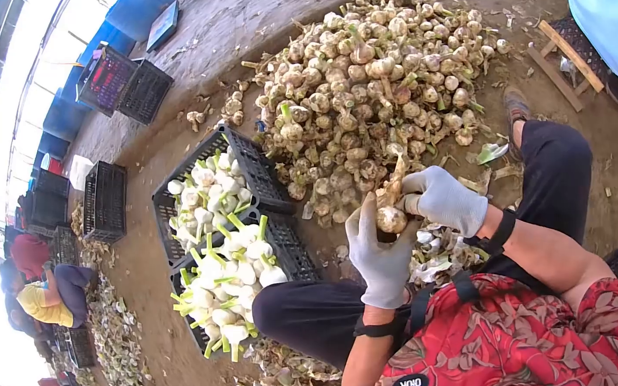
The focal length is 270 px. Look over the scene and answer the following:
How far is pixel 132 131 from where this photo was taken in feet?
3.950

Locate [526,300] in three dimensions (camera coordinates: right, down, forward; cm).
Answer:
(26.9, 15.1, 24.0)

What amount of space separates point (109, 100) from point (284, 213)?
95.5cm

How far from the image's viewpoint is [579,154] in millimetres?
238

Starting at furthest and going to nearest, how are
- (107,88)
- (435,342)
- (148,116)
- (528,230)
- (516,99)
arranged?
(148,116) > (107,88) > (516,99) > (435,342) > (528,230)

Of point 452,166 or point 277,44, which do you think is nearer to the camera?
point 452,166

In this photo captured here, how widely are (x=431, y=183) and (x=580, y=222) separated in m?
0.274

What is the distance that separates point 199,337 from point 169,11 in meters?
1.853

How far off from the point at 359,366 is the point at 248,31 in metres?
1.203

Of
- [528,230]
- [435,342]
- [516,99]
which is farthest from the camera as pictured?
[516,99]

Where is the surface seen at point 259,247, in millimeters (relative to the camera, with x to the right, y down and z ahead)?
(-112, 123, 596)

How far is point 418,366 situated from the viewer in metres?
0.247

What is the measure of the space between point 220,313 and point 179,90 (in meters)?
1.005

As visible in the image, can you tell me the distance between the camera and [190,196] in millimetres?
735

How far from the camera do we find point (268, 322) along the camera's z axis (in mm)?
417

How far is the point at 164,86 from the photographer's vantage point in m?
1.133

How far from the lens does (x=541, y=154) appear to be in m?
0.306

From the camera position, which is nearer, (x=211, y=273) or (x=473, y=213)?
(x=473, y=213)

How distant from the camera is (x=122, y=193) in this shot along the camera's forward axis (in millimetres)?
1211

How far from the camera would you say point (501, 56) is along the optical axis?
2.074ft

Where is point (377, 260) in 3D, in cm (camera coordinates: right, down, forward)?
(8.6, 8.9, 33.3)

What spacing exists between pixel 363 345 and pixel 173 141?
3.989 feet
